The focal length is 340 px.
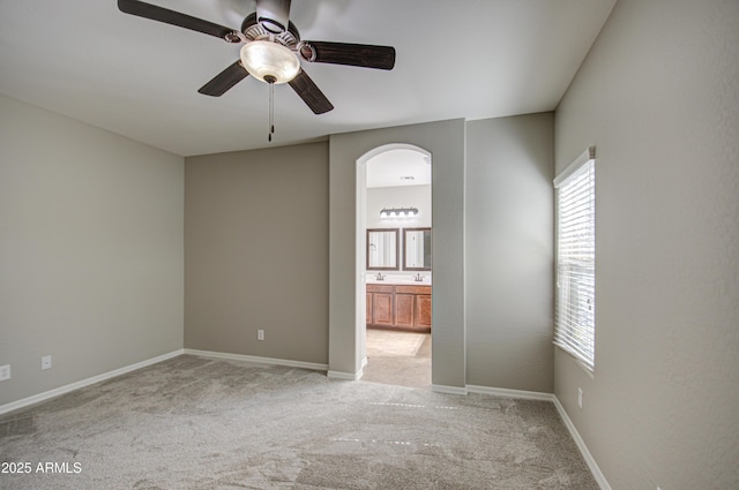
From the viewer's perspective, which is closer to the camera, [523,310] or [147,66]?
[147,66]

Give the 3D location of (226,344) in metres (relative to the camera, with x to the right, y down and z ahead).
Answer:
(-1.84, 1.28, 4.33)

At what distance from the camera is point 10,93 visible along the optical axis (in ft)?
9.22

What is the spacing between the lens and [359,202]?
3.72 m

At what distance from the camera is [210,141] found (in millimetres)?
3977

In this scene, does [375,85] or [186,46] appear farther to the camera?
[375,85]

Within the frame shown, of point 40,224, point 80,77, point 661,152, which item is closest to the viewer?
point 661,152

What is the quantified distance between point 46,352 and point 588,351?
4530 millimetres

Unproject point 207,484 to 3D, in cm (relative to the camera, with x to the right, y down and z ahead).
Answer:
(-94, 139, 194)

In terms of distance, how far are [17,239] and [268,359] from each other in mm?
2633

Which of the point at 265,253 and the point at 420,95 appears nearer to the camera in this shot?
the point at 420,95

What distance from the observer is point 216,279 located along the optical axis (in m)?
4.43

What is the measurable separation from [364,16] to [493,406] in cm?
311

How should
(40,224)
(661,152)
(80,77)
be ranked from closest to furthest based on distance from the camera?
(661,152) < (80,77) < (40,224)

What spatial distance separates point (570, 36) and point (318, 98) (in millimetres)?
1581

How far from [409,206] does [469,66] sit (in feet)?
13.4

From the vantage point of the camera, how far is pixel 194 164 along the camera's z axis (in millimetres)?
4566

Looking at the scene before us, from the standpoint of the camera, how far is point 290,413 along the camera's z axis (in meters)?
2.84

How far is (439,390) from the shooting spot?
3264mm

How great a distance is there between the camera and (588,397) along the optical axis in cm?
218

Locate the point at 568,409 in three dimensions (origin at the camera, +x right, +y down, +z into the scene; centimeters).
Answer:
(154, 128, 259)

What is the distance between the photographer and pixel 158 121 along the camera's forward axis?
3.38 metres

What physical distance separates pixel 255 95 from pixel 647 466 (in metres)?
3.35
